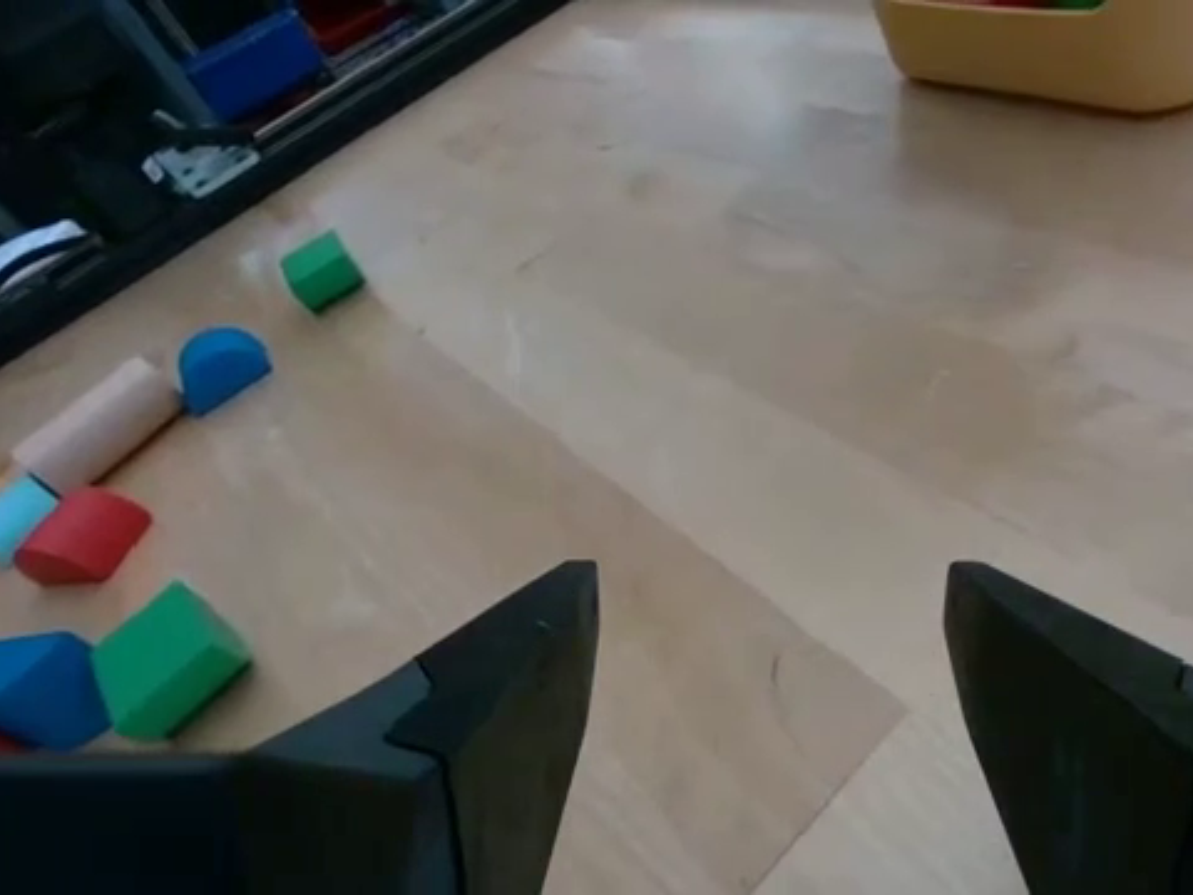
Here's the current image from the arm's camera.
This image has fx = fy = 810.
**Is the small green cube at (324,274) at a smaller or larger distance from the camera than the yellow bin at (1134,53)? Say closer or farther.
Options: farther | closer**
farther

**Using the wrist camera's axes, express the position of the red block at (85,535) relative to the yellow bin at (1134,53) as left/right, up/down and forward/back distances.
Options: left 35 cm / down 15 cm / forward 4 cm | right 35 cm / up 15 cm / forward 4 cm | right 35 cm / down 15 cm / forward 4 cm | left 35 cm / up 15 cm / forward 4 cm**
left 35 cm / down 15 cm / forward 4 cm

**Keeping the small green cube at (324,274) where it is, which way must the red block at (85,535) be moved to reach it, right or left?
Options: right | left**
right

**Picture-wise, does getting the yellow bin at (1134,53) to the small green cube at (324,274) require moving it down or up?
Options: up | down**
down

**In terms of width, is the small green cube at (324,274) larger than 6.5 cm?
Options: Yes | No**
No

